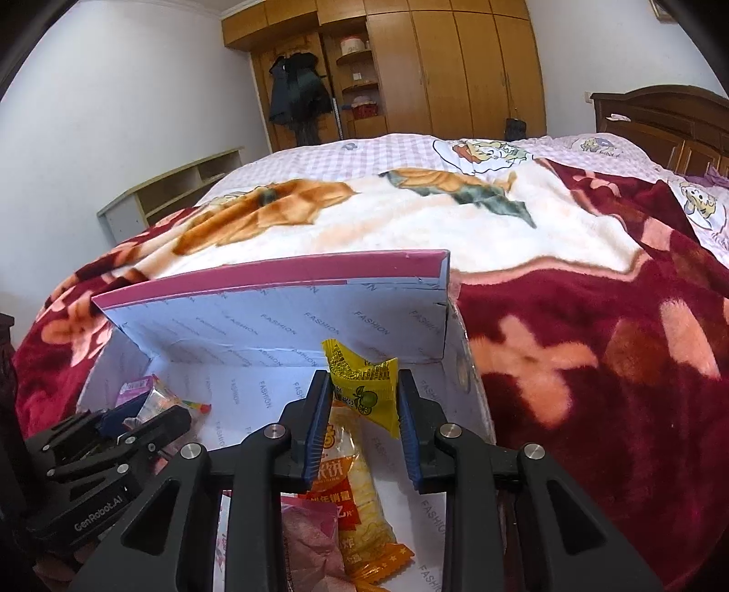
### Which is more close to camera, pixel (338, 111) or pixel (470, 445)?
pixel (470, 445)

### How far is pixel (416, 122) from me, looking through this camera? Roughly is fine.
2.2 m

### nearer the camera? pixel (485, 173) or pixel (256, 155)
pixel (485, 173)

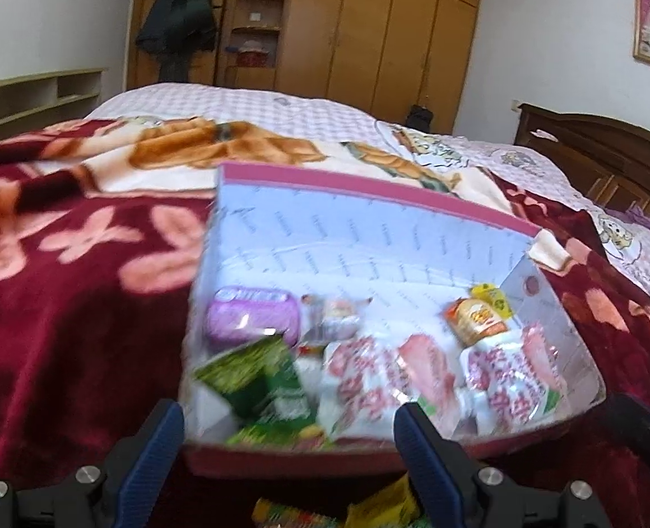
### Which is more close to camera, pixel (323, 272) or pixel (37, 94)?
pixel (323, 272)

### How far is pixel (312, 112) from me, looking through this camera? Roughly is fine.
0.9 m

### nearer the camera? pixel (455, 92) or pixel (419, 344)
pixel (419, 344)

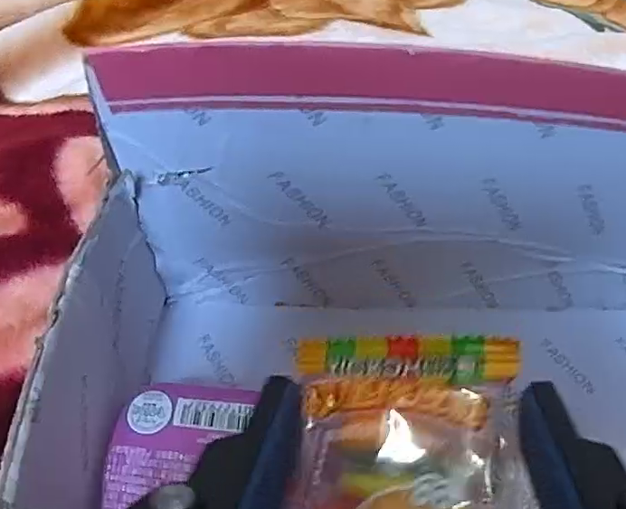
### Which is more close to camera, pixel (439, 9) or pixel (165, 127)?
pixel (165, 127)

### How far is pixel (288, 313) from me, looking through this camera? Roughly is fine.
0.2 m

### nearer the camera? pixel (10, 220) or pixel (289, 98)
pixel (289, 98)

